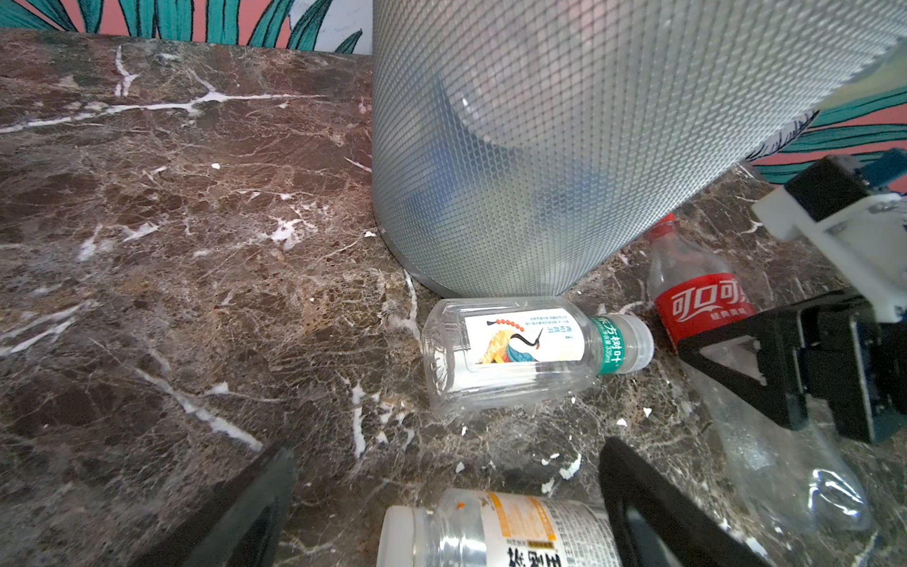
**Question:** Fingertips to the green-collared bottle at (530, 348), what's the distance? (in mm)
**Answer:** 104 mm

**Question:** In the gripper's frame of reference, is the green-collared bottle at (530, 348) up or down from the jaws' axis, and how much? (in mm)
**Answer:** down 32 mm

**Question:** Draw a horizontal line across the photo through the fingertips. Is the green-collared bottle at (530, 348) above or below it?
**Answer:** above

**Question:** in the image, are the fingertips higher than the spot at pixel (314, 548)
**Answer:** yes

